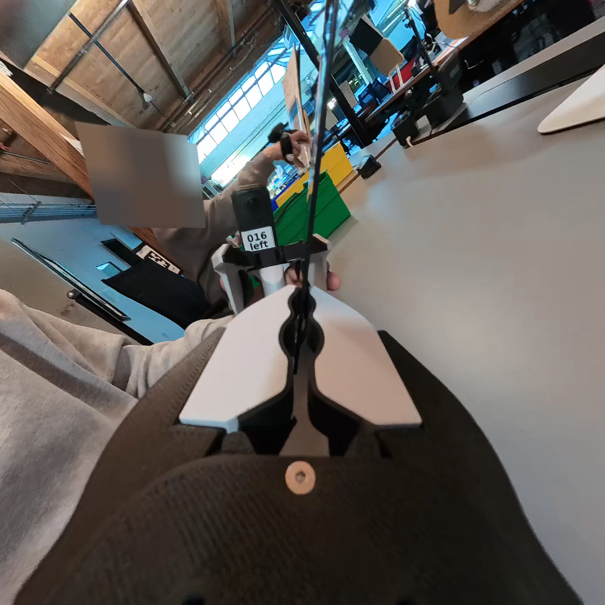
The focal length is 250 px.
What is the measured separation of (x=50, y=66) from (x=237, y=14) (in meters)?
3.484

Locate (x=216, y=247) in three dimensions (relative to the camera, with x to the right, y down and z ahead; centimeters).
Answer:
(-34.6, -22.2, 102.7)

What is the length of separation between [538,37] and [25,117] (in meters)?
2.819

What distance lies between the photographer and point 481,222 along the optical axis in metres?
0.234

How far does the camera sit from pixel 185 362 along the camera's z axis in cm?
8.2

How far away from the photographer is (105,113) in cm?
365.2

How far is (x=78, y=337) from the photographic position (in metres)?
0.374

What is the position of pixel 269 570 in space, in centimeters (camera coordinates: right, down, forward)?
(-0.5, 4.2, 4.0)

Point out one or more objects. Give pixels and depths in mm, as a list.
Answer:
- plate (322, 108): 85 mm
- grey sleeve (65, 376): 320 mm

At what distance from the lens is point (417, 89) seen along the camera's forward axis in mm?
2082

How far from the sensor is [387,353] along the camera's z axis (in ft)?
0.285

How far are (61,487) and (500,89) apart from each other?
84.2 cm

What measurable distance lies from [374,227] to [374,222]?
0.72 inches

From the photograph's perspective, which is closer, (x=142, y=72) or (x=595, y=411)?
(x=595, y=411)

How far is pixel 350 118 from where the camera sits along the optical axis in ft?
4.866

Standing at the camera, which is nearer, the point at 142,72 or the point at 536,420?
the point at 536,420

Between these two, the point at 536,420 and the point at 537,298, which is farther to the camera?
the point at 537,298

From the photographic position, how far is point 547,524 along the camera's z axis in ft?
0.303
